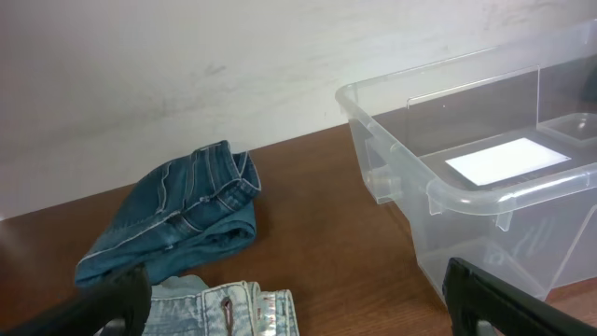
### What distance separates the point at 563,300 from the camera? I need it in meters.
0.236m.

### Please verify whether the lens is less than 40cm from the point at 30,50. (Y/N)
N.

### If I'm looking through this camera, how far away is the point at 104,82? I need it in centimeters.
53.0cm.

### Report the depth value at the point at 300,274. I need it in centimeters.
31.8cm.

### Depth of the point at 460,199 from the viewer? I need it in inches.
6.6in.

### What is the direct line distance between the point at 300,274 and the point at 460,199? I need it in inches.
7.8in.

